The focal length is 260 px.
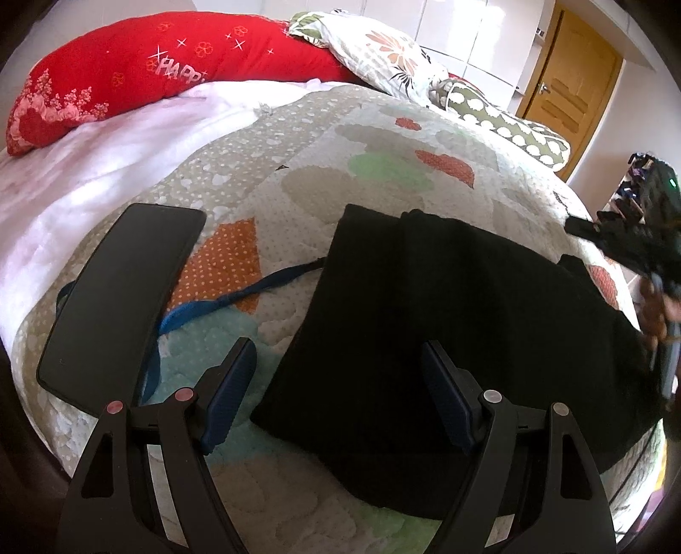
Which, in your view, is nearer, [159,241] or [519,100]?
[159,241]

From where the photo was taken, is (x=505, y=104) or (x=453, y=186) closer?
(x=453, y=186)

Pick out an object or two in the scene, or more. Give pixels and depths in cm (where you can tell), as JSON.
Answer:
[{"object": "black pants", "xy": [447, 333]}, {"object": "bed quilt", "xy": [383, 141], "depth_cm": 29.0}]

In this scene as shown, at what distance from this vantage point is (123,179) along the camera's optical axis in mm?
178

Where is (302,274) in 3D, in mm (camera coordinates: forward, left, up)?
(146, 19, 3)

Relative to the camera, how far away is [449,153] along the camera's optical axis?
313 millimetres

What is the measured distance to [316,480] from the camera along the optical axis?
84mm

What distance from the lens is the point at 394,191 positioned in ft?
0.714

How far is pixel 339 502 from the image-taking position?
79 mm

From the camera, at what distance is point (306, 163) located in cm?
22.4

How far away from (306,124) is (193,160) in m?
0.153

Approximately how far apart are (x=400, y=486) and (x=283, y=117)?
377mm

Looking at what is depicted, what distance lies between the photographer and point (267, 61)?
15.51 inches

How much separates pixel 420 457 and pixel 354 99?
49.8 centimetres

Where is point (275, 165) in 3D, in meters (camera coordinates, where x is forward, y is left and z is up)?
(0.214, 0.055, 0.101)

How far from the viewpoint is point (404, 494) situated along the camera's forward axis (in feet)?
0.264

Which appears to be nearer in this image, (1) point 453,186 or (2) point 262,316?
(2) point 262,316

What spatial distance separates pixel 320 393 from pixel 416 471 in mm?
56
